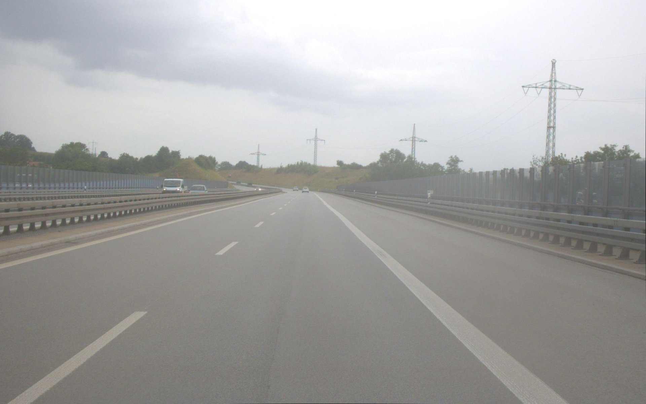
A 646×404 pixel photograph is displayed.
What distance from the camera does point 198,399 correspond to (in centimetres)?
810

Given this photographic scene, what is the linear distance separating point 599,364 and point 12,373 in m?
4.88

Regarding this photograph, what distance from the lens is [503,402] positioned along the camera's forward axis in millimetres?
8090

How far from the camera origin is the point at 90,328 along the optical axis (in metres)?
11.9

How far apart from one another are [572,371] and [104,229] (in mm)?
26288

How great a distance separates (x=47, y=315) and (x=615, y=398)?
701 centimetres

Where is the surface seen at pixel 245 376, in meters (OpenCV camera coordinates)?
(-0.60, 1.42, 9.22)

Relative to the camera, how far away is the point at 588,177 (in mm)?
33396

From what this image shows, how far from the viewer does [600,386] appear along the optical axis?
28.7 feet

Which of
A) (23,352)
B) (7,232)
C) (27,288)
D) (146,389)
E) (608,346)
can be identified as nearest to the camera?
(146,389)

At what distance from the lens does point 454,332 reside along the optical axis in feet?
39.4

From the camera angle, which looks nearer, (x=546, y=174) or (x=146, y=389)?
(x=146, y=389)

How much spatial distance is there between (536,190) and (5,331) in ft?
106

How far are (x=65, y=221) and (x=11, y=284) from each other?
1753cm

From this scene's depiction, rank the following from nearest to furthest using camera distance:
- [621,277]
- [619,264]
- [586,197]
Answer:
[621,277]
[619,264]
[586,197]

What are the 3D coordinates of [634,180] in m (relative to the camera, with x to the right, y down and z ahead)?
(7.58, -0.41, 27.82)

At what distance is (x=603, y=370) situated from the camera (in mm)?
9492

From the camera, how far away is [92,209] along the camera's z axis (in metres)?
36.4

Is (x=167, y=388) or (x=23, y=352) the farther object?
(x=23, y=352)

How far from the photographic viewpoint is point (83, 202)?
120 feet

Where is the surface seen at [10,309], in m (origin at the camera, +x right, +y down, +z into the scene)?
(-3.70, 1.31, 13.74)

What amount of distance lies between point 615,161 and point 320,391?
22734 millimetres

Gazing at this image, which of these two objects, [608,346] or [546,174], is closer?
[608,346]
